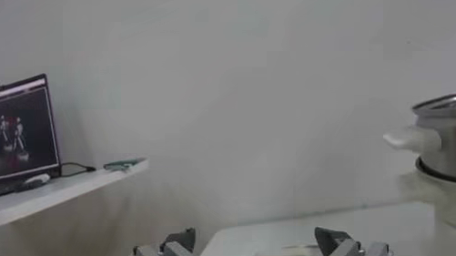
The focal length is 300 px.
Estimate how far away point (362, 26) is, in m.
0.596
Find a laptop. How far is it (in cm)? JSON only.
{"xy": [2, 140], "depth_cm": 76.0}
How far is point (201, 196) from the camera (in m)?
0.747
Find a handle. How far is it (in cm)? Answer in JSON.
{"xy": [418, 139], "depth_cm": 31.7}
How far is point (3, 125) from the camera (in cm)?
75.5
